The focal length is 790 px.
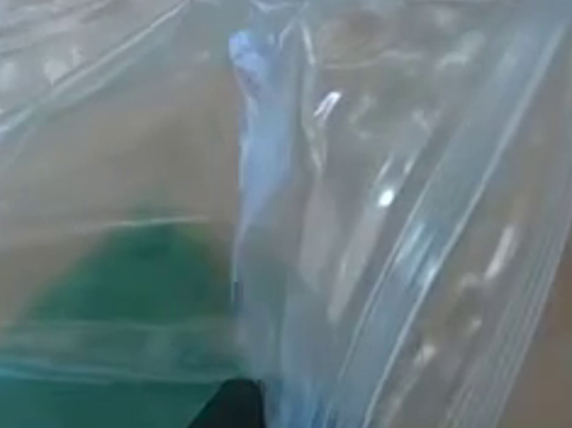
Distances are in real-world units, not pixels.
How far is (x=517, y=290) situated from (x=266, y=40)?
78 mm

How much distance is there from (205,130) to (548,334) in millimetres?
82

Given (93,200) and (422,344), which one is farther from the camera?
(93,200)

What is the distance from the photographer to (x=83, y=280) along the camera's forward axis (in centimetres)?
16.6

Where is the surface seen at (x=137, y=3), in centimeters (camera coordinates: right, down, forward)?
(-3.7, -5.2, 19.7)

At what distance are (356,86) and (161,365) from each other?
74mm

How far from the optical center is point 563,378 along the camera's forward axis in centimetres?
14.7

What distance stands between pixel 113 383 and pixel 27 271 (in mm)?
35

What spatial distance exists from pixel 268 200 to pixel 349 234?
19 millimetres

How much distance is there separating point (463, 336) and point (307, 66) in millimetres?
69

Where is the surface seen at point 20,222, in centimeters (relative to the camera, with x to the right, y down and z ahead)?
(-6.1, 0.2, 17.4)

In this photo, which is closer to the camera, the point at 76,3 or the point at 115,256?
the point at 115,256

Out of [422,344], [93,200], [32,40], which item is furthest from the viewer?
[32,40]

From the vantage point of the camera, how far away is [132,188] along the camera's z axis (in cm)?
17.5

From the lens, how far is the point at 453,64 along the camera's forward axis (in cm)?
17.7

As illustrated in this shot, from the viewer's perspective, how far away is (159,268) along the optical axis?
0.165 meters

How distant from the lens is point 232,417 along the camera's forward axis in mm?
89

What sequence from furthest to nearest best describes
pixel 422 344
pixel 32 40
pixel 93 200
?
pixel 32 40, pixel 93 200, pixel 422 344

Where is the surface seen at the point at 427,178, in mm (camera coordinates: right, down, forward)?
(28, -7, 166)

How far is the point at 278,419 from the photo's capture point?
9.0 cm

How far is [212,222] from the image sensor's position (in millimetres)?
168

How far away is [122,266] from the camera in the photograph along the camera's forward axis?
16.7 cm
